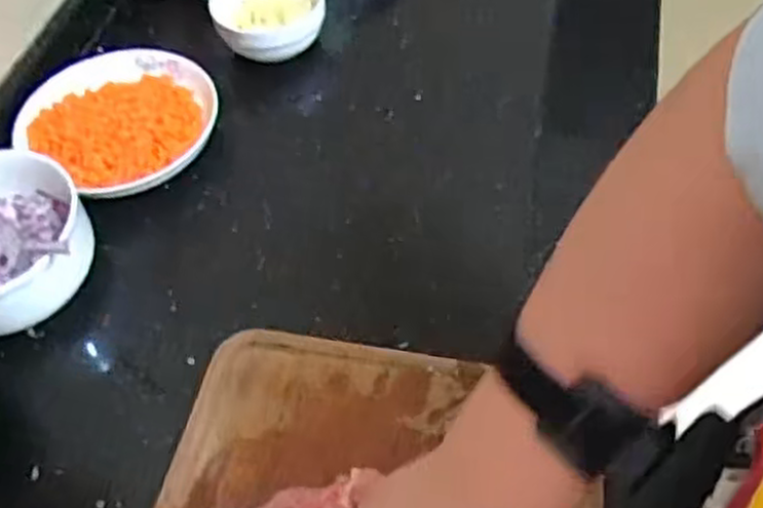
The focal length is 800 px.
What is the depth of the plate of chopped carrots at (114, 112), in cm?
75.4
